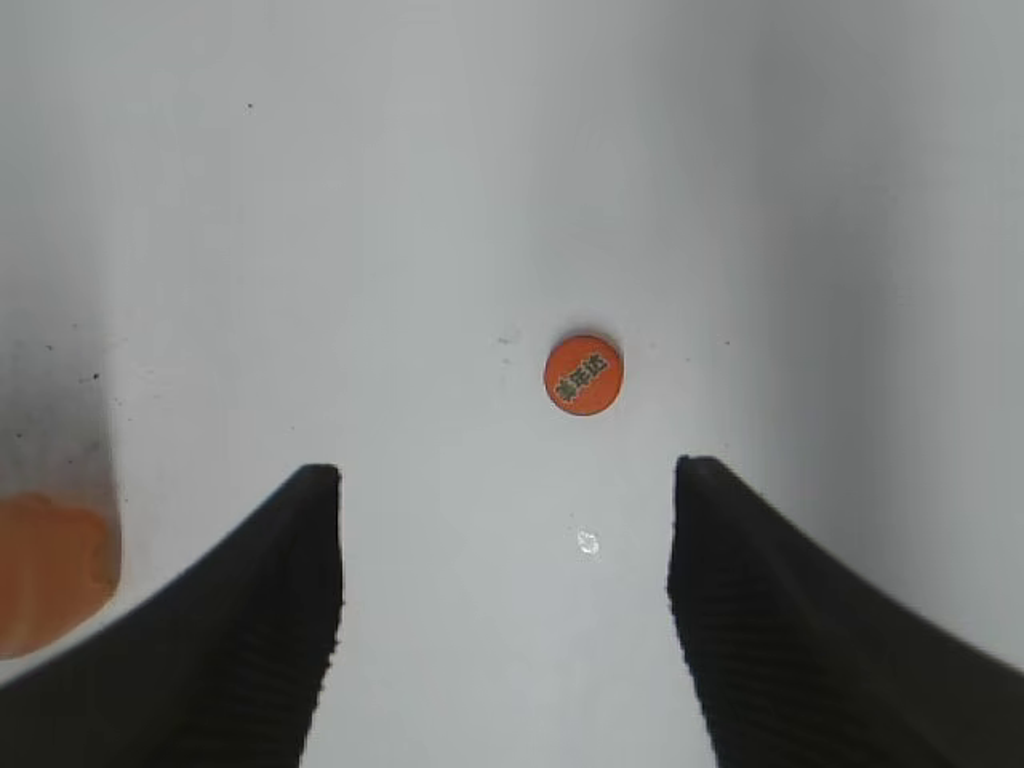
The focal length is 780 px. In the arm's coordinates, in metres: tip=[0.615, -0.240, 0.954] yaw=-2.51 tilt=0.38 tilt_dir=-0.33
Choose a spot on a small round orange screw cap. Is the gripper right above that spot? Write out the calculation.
Small round orange screw cap: at (584, 372)
Spot straight below the gripper: (599, 375)
Gap right in the image ≈ -0.005 m
Gap up in the image ≈ 0.001 m
Image right, in the arm's axes = (cos(yaw), sin(yaw)) = (cos(-2.51), sin(-2.51)) = (-0.807, -0.590)
Image up, in the arm's axes = (-sin(yaw), cos(yaw)) = (0.590, -0.807)
Move = gap right × image right + gap up × image up = -0.005 × (-0.807, -0.590) + 0.001 × (0.590, -0.807) = (0.005, 0.002) m
Goal = tip + move = (0.615, -0.240) + (0.005, 0.002) = (0.620, -0.238) m
Length of the move = √(0.005² + 0.002²) = 0.005 m
Lined up (within 0.02 m)? 0.005 < 0.02, so yes
